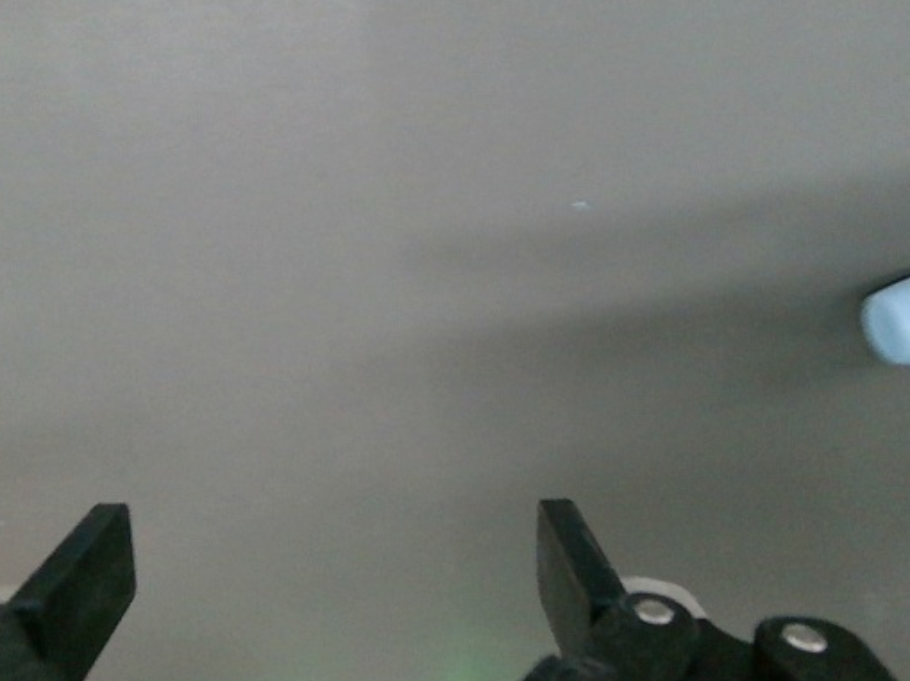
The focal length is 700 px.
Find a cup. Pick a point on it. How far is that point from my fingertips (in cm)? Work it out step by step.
Where the fingertips would meet: at (337, 544), depth: about 16.4 cm
Cup: at (909, 319), depth: about 45.3 cm
Forward = object depth - fingertip depth = 45.3 - 16.4 = 28.9 cm
Right of the fingertips: about 35.8 cm
Down from the fingertips: about -3.8 cm
Straight-line distance = sqrt(forward^2 + right^2 + down^2) = sqrt(28.9^2 + 35.8^2 + (-3.8)^2) = 46.2 cm
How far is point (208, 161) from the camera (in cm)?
50.4
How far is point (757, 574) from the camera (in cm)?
58.7
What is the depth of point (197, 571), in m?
0.60
